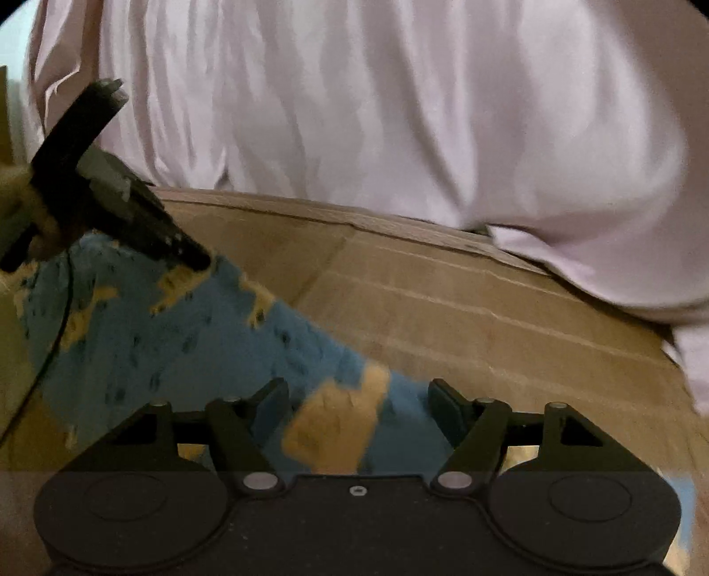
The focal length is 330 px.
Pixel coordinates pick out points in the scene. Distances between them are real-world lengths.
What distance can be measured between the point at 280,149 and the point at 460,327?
0.352 m

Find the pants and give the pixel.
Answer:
(177, 346)

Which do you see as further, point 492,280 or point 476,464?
point 492,280

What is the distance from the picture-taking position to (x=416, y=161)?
1.282ft

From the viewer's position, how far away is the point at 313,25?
305 millimetres

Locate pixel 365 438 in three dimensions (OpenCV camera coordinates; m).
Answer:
(0.003, 0.079, 0.178)

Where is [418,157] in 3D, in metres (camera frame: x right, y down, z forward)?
(0.073, -0.180, 0.387)

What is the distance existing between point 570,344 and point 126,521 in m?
0.321

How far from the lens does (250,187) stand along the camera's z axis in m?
0.492

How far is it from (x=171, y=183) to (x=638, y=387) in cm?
75.3

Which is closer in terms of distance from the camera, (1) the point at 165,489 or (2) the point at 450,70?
(1) the point at 165,489

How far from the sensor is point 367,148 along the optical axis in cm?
40.0

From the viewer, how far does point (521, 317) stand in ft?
0.938

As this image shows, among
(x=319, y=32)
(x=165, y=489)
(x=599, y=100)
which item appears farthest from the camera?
(x=319, y=32)

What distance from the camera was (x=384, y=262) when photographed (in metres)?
0.345

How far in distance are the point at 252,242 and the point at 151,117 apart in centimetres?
38.9

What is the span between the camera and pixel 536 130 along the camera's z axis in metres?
0.309

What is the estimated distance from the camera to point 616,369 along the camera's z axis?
0.231m
